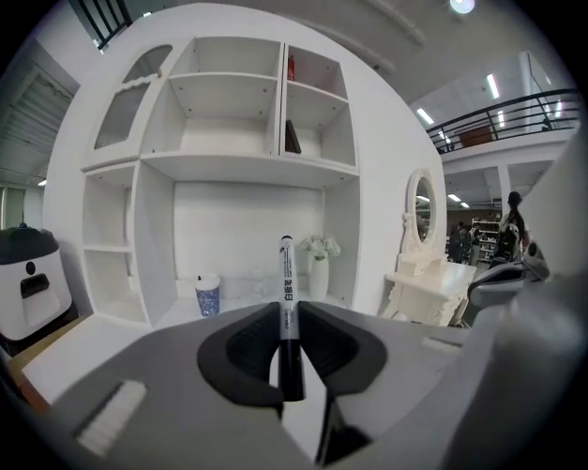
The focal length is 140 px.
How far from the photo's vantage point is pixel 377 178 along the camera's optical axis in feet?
2.645

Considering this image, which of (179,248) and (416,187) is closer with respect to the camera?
(179,248)

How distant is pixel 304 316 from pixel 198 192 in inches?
24.71

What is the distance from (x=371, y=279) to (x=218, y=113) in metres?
1.248

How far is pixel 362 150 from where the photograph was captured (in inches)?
29.66

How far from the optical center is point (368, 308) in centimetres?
86.9

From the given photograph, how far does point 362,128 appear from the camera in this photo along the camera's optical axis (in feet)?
2.452

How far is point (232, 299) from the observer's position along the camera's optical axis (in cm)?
54.6

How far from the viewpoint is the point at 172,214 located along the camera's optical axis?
46.6 centimetres

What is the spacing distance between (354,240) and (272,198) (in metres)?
0.382

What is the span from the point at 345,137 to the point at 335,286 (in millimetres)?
624

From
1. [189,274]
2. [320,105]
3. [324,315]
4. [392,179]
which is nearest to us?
[324,315]

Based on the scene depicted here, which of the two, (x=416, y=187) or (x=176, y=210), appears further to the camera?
(x=416, y=187)

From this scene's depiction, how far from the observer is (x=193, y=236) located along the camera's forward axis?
1.698ft

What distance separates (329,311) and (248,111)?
741 mm

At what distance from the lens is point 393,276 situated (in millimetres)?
851

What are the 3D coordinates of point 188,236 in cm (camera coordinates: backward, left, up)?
(-51.1, 44.2, -0.9)

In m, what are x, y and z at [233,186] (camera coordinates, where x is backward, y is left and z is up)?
(-0.553, 0.258, 0.208)

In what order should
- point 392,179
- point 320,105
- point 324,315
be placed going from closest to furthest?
point 324,315 → point 320,105 → point 392,179

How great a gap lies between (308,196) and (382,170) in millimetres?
603

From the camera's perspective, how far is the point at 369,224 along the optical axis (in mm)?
804

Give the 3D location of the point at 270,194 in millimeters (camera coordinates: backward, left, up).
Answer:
(-607, 104, 180)
